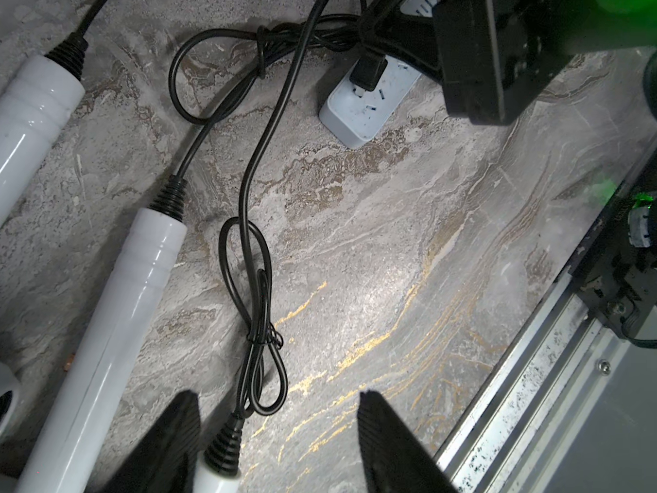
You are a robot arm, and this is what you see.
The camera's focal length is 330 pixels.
Q1. In the left-right direction, how far is the white blow dryers @ (109,354) from the fingers?
A1. 9.8 cm left

Q2. Going 4 cm along the direction the fingers point: short of the white blow dryers @ (109,354) still? Return a boolean.
A2. True

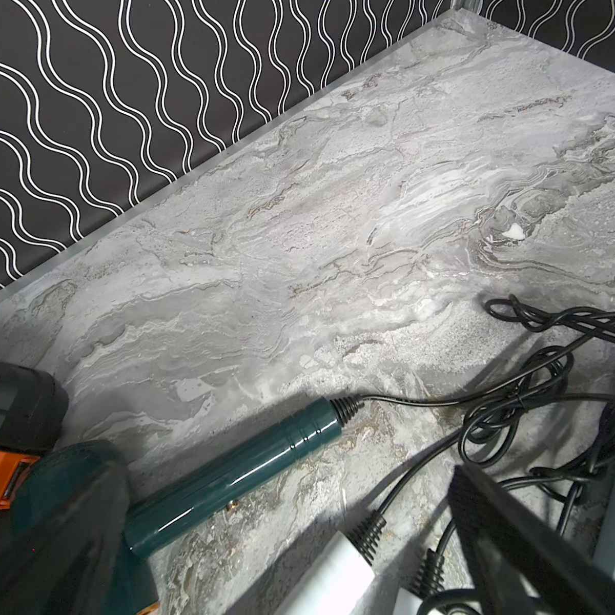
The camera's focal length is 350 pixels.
Q3. In the left-right direction, how far is the green dryer @ (231,475) from the fingers?
A3. 4.2 cm left

Q4. Going 20 cm along the direction the fingers point: short of the green dryer @ (231,475) still? Return a boolean.
A4. False

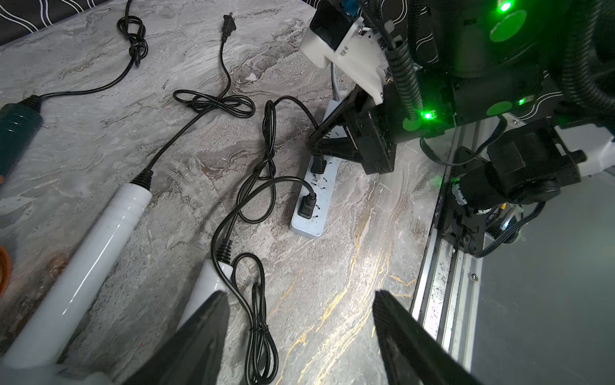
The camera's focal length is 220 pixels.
Q5. In the left-right direction, how far is the seated plug @ (306,207) from the fingers?
A5. 0.5 cm right

Q6. Going 30 cm along the direction the fingers point: short of the seated plug @ (306,207) still? Return a boolean.
A6. False

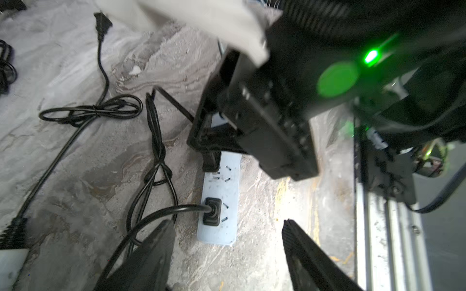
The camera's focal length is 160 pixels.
Q7. In the left-right direction, how far is the power strip @ (219,234) from the fingers?
A7. 1.1 cm left

Q8. Going 10 cm along the direction the fingers point: short of the power strip @ (219,234) still? Return a boolean.
A8. False

